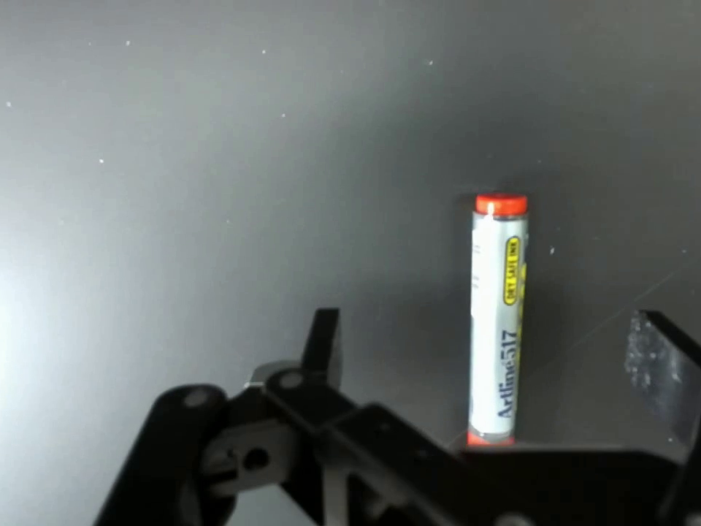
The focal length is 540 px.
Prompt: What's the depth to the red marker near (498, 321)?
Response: 18.7cm

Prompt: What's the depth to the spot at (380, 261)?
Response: 20.5cm

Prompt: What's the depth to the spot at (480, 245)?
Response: 18.3cm

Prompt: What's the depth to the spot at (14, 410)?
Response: 24.5cm

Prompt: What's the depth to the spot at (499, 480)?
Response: 8.2cm

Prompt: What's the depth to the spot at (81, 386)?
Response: 23.8cm

